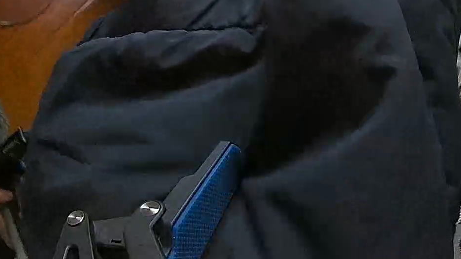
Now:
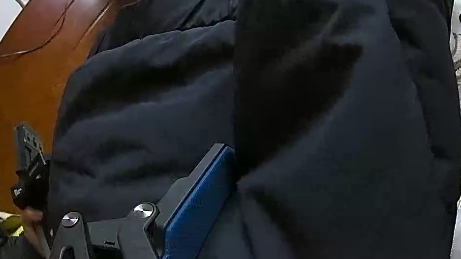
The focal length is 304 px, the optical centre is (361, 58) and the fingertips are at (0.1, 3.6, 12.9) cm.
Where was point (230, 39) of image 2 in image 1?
[243, 46]
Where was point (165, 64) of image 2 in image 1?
[170, 61]
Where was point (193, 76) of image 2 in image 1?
[200, 76]
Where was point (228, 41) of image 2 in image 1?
[241, 48]
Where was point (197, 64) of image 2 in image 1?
[205, 65]
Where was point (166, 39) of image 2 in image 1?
[172, 37]
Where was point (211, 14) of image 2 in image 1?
[220, 19]
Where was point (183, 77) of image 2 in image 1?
[189, 76]
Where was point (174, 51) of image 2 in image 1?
[181, 50]
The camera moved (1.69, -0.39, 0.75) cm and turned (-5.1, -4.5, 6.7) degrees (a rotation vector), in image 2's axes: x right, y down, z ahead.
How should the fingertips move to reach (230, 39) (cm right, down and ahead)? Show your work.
Match in image 1: (243, 46)
Lens distortion: too large to triangulate
Depth ≈ 14.4 cm
Right of the camera ≈ -6.7 cm
Down from the camera ≈ -1.0 cm
Offset = (right, down, depth) - fingertips = (-6.7, -1.0, 14.4) - (0.1, 3.6, 12.9) = (-6.8, -4.6, 1.5) cm
Between the fingers? no
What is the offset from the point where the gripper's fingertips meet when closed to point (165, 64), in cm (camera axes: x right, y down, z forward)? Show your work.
Match in image 1: (170, 61)
Lens distortion: too large to triangulate
Depth ≈ 13.5 cm
Right of the camera ≈ -10.3 cm
Down from the camera ≈ 0.3 cm
Offset = (right, down, depth) - fingertips = (-10.3, 0.3, 13.5) - (0.1, 3.6, 12.9) = (-10.4, -3.3, 0.6) cm
Between the fingers? no
